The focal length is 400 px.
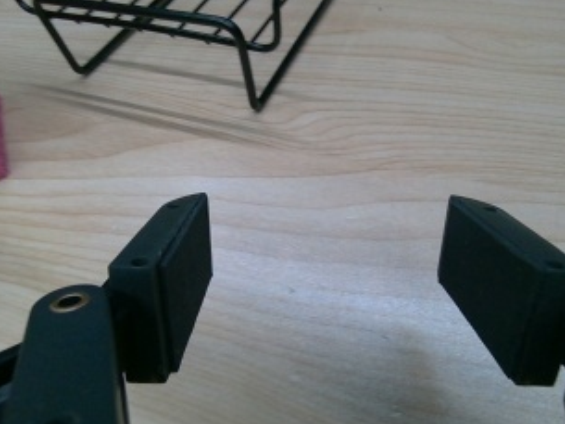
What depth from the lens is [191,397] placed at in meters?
0.121

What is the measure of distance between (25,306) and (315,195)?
4.44 inches

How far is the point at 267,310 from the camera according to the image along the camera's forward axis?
13.3 cm

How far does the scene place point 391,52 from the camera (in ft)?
0.668

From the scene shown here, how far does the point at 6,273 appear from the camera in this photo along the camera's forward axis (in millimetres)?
154

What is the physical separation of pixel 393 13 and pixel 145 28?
13.5 cm

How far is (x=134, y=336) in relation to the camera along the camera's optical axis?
7.2 cm

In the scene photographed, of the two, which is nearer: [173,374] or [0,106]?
[173,374]

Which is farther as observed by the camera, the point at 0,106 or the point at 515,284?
the point at 0,106

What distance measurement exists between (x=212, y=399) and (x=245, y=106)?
12.8 cm

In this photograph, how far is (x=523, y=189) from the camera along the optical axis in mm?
148

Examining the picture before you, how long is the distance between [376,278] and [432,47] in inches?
5.29

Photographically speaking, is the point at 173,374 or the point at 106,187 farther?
the point at 106,187

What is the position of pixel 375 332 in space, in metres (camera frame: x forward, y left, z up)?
(0.125, -0.029, -0.037)

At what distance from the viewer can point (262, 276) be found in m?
0.140

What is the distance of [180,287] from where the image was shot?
8.0 cm

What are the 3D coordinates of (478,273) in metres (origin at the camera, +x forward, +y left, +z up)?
(0.085, -0.042, -0.013)

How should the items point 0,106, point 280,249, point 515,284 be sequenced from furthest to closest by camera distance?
point 0,106
point 280,249
point 515,284

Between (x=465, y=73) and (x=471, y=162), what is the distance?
0.185 feet

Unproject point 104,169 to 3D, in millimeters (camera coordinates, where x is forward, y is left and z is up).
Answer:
(180, 78, 19)

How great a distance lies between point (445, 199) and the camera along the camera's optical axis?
0.150 meters

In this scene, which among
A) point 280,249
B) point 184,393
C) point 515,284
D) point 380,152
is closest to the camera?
point 515,284

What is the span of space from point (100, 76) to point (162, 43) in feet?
0.130
